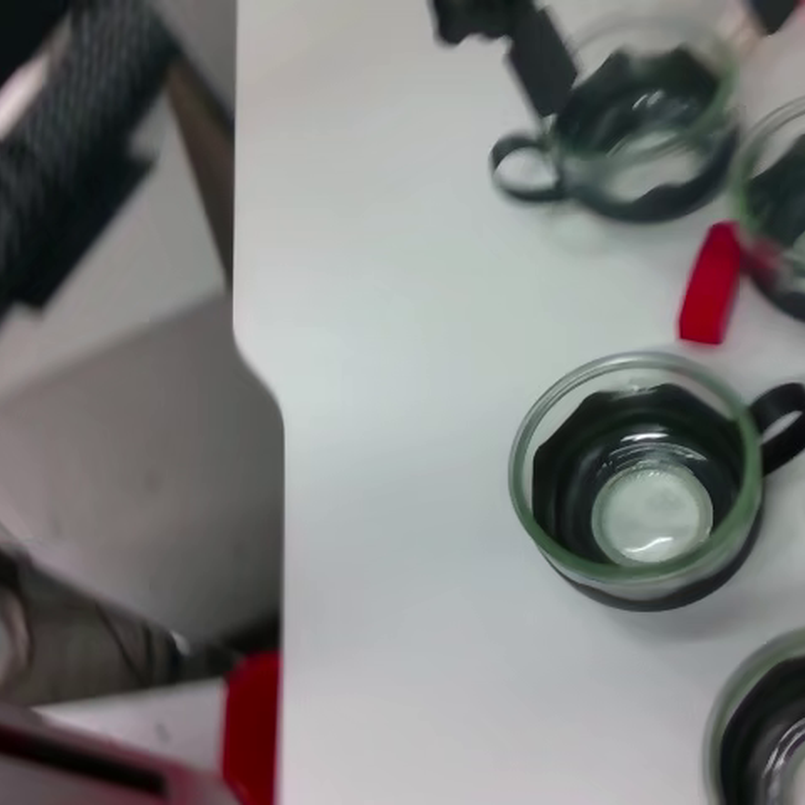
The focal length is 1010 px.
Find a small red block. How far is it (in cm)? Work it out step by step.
Location: (715, 275)
Edge pixels: (691, 277), (734, 288)
Size in pixels = √((734 - 691)² + (288 - 277)²) = 44 px
Actual size ≈ 1.6 cm
Distance = focal length × actual size / size in pixels = 1010 × 1.6 / 44 = 36.7 cm
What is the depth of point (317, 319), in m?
0.44
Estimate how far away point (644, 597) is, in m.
0.30
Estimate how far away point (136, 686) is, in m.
1.21
